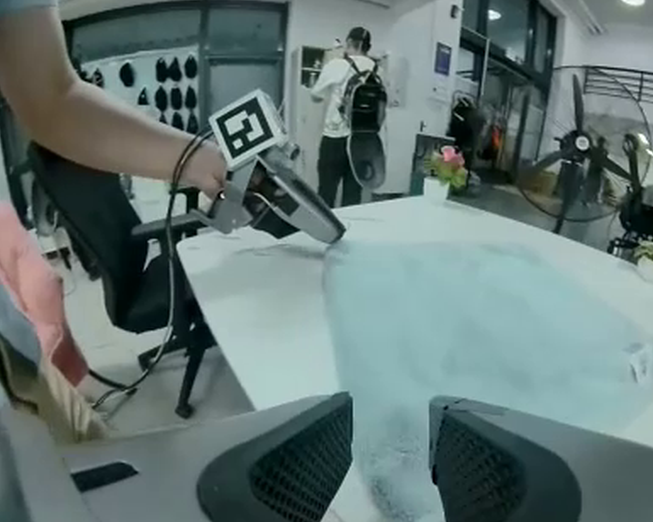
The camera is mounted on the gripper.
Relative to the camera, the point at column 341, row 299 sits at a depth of 26.3 cm.
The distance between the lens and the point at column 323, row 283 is 29.3 cm.
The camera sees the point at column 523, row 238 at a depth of 43.3 cm.
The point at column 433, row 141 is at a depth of 323.8 cm.
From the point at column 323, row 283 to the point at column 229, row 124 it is 20.1 cm.
